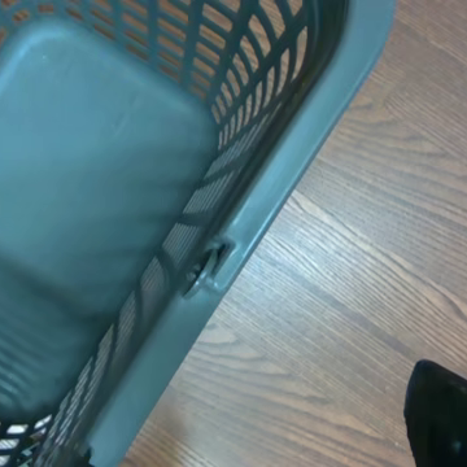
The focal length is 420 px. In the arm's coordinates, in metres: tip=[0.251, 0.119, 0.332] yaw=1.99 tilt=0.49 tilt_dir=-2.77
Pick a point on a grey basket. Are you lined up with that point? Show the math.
Grey basket: at (38, 156)
Going straight down, the gripper lands at: (172, 327)
Offset right in the picture ≈ -0.132 m
Offset up in the picture ≈ 0.120 m
Picture right, in the arm's axes = (cos(yaw), sin(yaw)) = (cos(1.99), sin(1.99)) = (-0.407, 0.913)
Picture up, in the arm's axes = (-sin(yaw), cos(yaw)) = (-0.913, -0.407)
Move = offset right × picture right + offset up × picture up = -0.132 × (-0.407, 0.913) + 0.120 × (-0.913, -0.407) = (-0.056, -0.169) m
New position = tip + move = (0.251, 0.119) + (-0.056, -0.169) = (0.195, -0.050) m
Length of the move = √((-0.056)² + (-0.169)²) = 0.178 m
Lined up (within 0.02 m)? 0.178 ≥ 0.02, so no
